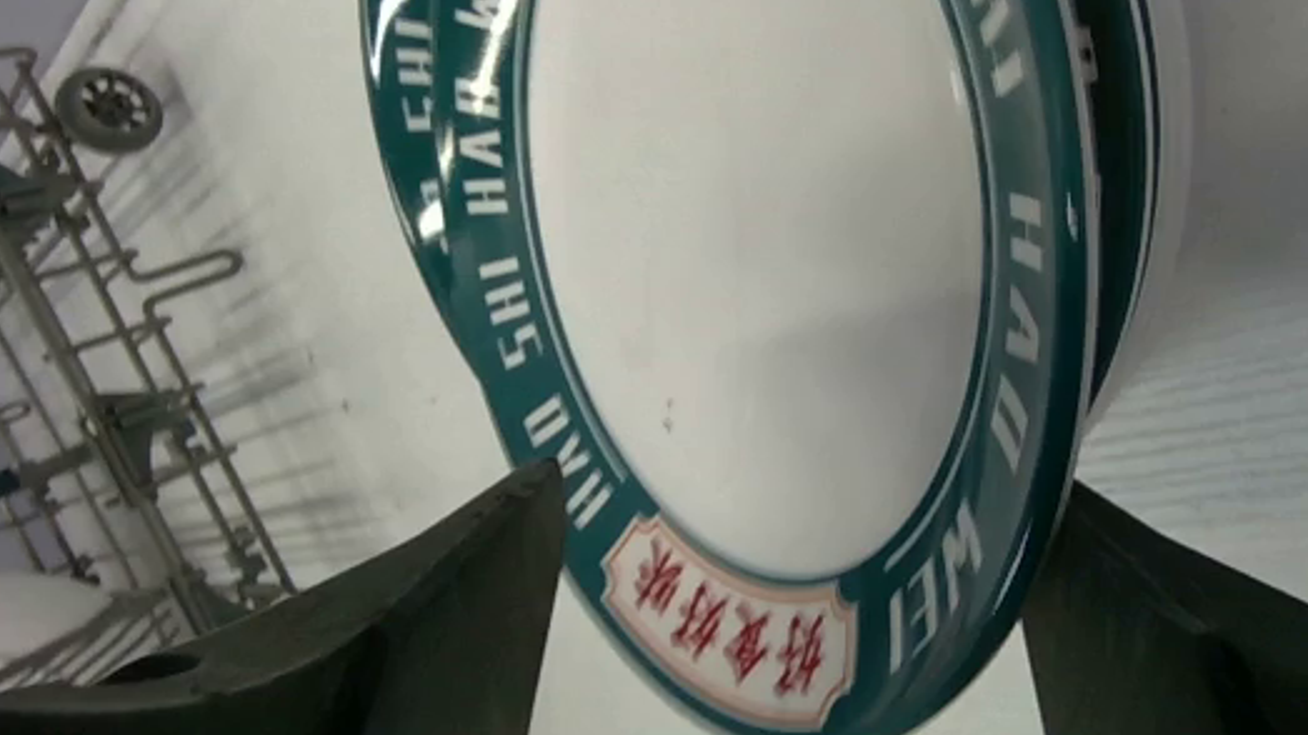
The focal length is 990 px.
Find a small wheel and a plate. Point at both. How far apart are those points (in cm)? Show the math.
Small wheel: pixel (111, 113), depth ≈ 38.6 cm
Plate: pixel (761, 83), depth ≈ 19.3 cm
Offset in the image plane ≈ 26.7 cm
Depth offset = 38.6 − 19.3 = 19.3 cm
Total distance = √(offset in the image plane² + depth offset²) = √(26.7² + 19.3²) = 32.9 cm
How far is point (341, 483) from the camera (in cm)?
44.2
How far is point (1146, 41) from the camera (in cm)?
12.1
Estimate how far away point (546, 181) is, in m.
0.241
